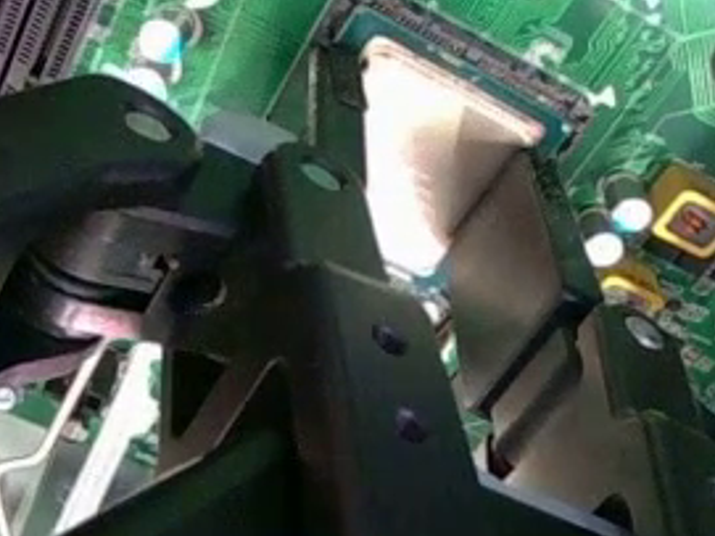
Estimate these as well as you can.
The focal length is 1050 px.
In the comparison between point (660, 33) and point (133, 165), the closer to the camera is point (133, 165).
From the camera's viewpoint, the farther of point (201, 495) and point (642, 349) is point (642, 349).
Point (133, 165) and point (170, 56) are 2.0 inches apart.
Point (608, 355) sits 4.7 inches from the camera.
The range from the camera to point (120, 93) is 4.3 inches.
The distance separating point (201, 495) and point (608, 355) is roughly 2.3 inches.
